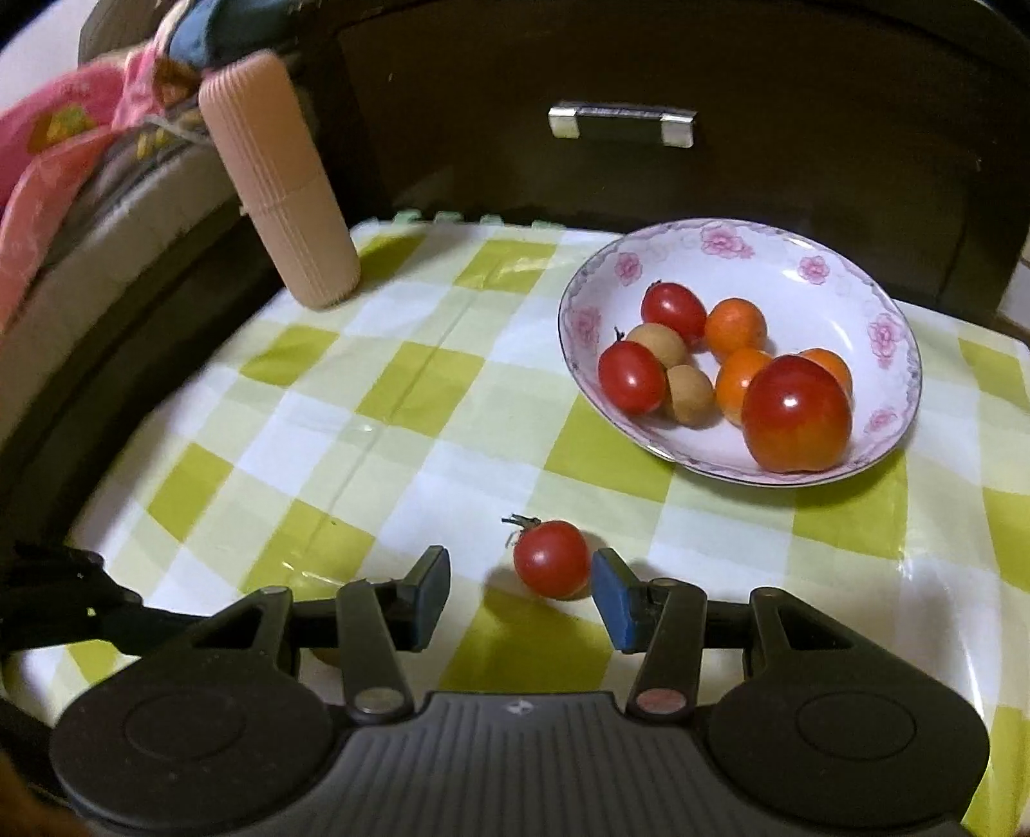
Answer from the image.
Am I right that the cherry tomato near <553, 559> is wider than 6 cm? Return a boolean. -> false
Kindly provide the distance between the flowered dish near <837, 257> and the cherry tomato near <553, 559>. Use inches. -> about 9.0 in
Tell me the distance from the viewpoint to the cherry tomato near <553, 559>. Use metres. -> about 0.165 m
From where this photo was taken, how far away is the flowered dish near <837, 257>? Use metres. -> about 0.212 m
